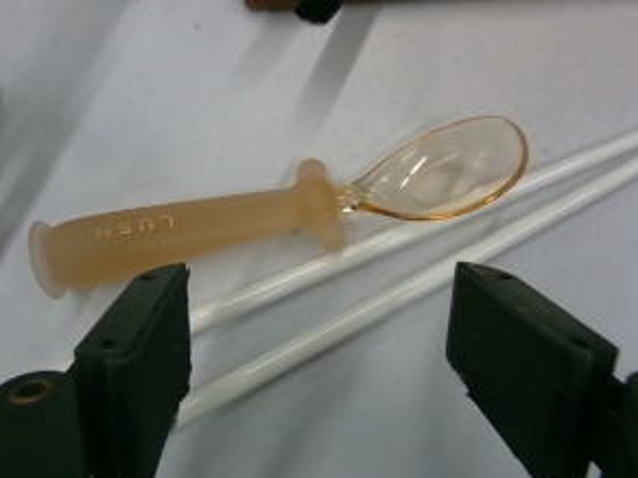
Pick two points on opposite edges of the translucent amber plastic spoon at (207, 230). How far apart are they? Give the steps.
Actual span ~ 14.0 cm
Endpoints: (36, 272), (527, 153)
Span in the image = sqrt((527 - 36)**2 + (272 - 153)**2) = 505 px
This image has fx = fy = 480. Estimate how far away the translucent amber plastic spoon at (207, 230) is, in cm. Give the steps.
Distance = focal length * actual span / span in the image = 480 * 14.0 / 505 = 13.3 cm
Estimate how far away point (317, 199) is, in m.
0.129
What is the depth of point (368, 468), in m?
0.127
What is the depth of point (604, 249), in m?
0.135
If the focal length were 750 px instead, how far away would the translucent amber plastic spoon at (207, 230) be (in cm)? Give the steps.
Distance = focal length * actual span / span in the image = 750 * 14.0 / 505 = 20.8 cm
